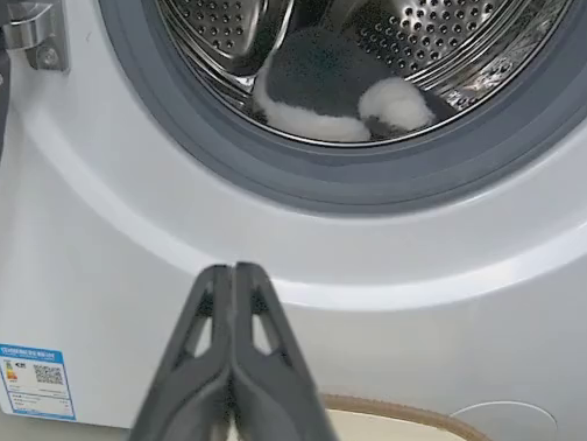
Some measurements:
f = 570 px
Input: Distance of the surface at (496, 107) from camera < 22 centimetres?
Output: No
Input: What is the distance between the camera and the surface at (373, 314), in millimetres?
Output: 467 millimetres
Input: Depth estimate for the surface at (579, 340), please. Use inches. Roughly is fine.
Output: 19 inches
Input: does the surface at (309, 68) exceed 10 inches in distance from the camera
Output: Yes
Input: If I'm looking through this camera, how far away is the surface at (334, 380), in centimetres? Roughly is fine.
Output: 51 centimetres
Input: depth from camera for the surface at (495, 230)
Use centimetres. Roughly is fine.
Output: 44 centimetres
